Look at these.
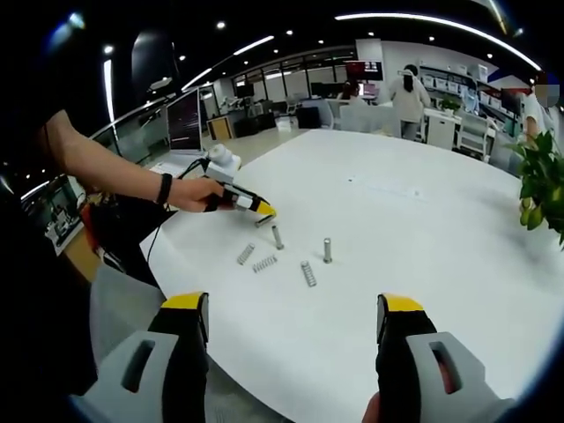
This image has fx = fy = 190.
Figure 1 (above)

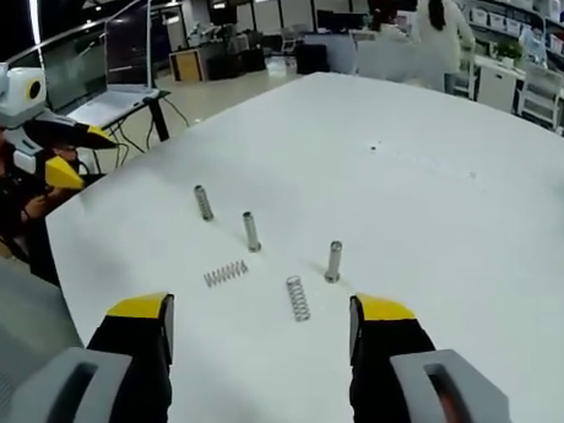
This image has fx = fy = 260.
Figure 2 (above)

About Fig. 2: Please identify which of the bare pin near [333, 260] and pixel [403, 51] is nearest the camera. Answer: Of the bare pin near [333, 260] and pixel [403, 51], nearest the camera position is the bare pin near [333, 260].
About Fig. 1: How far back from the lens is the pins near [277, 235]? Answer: The camera is separated from the pins near [277, 235] by 37.0 cm.
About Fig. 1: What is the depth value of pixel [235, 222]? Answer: The distance between the camera and pixel [235, 222] comes out to 49.3 cm.
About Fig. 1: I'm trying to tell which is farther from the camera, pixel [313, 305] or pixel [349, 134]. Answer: Between pixel [313, 305] and pixel [349, 134], the one lying at greater depth is pixel [349, 134].
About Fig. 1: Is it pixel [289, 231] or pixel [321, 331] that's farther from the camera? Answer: In terms of distance to the camera, between pixel [289, 231] and pixel [321, 331] the larger belongs to pixel [289, 231].
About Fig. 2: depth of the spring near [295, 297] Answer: The depth of the spring near [295, 297] is 27.3 cm.
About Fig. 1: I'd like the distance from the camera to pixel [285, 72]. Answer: Pixel [285, 72] lies at roughly 468.0 cm from the camera.
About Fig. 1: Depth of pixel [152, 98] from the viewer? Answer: From the look of it, pixel [152, 98] is 380.8 cm from the camera.
